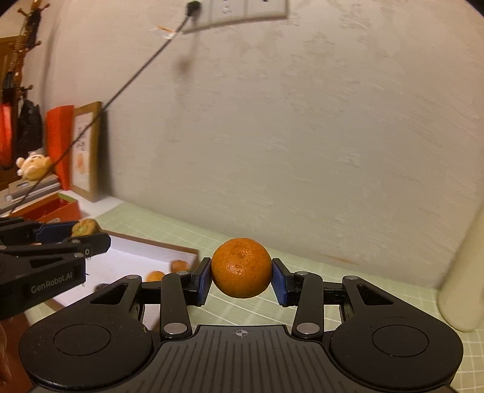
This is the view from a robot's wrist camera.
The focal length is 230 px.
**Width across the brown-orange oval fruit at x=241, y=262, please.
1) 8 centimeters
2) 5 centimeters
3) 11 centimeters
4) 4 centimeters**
4) 4 centimeters

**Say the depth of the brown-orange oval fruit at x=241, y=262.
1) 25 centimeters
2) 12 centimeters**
2) 12 centimeters

